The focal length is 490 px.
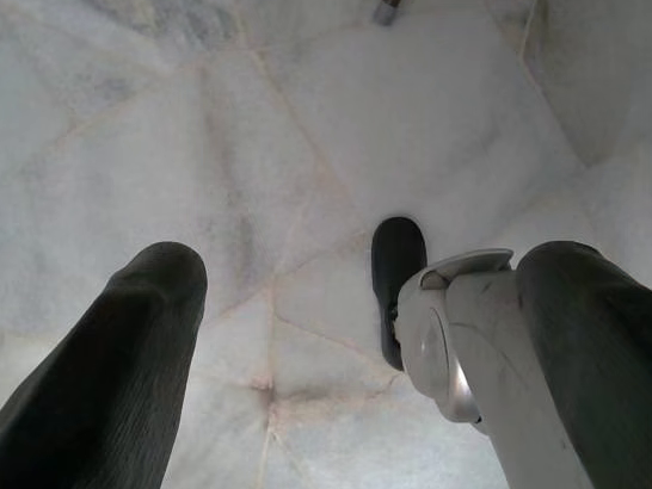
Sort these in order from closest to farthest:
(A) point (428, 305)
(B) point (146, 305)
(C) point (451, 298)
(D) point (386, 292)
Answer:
1. (B) point (146, 305)
2. (C) point (451, 298)
3. (A) point (428, 305)
4. (D) point (386, 292)

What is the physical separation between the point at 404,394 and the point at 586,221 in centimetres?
31.9

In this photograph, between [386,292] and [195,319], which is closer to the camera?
[195,319]

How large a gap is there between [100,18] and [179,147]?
0.194 metres

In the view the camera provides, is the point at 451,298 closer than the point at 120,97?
Yes

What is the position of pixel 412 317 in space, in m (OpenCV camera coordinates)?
(0.057, 0.048, 0.316)

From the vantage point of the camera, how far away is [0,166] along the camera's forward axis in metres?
0.618

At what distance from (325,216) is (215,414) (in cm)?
28.8

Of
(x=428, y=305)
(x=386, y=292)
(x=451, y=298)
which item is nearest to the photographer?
(x=451, y=298)

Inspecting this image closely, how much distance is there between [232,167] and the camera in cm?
61.0

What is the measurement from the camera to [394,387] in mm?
608

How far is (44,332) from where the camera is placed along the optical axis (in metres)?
0.623

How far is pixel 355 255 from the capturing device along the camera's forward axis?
1.991ft

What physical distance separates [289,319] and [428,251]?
19.4 centimetres

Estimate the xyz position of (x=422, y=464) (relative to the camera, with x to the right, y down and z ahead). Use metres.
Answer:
(0.122, 0.279, 0.609)

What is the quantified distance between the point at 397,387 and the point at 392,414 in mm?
36

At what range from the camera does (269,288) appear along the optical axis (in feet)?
1.999

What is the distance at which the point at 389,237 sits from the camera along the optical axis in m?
0.586

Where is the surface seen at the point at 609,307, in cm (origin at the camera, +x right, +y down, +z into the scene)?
(4.4, 1.0, 7.4)

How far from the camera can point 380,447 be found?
610 mm

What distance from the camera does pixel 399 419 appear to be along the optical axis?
608 mm

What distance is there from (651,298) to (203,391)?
1.984 feet
